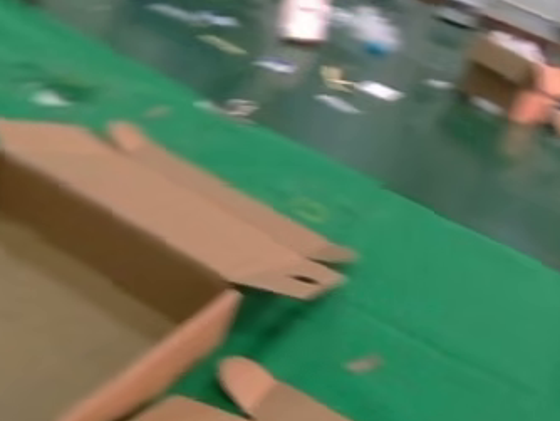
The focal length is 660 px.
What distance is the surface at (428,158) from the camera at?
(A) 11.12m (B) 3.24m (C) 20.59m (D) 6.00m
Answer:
B
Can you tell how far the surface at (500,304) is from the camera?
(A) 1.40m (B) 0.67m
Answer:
B
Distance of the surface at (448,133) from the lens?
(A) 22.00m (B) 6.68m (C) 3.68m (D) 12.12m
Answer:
C
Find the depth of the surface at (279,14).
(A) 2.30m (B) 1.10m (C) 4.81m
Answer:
C
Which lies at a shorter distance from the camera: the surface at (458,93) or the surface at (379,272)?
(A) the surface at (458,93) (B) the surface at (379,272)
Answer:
B
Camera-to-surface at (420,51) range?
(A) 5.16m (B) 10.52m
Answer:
A
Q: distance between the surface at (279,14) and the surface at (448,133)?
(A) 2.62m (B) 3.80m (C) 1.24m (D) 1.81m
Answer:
D
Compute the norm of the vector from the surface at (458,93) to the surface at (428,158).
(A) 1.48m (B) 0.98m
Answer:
A
